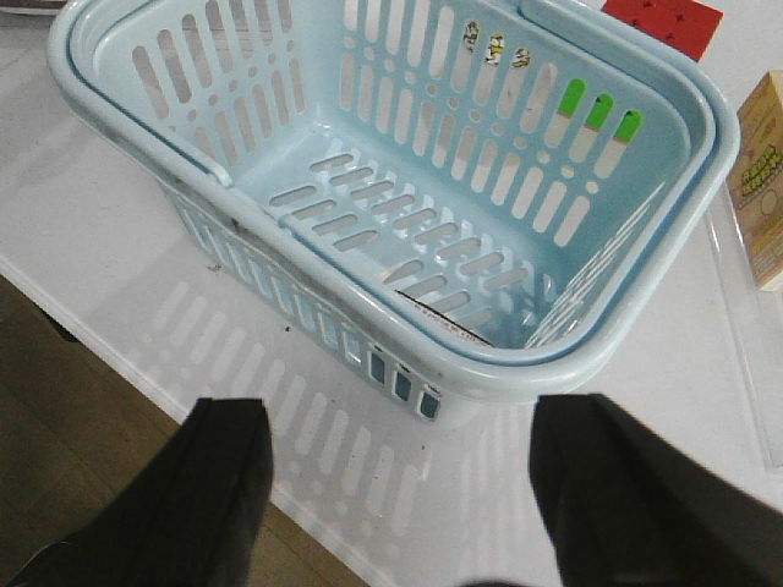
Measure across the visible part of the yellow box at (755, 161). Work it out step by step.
True span ≈ 15.5 cm
Endpoints: (755, 88), (755, 279)
Apparent span = 279 - 88 = 191 px
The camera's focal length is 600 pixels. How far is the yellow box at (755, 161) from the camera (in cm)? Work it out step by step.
Distance = focal length · true span / apparent span = 600 · 15.5 / 191 = 48.7 cm
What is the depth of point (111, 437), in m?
1.144
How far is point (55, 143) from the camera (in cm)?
50.2
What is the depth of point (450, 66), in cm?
40.7
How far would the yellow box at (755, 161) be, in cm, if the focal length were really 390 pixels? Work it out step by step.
Distance = focal length · true span / apparent span = 390 · 15.5 / 191 = 31.6 cm
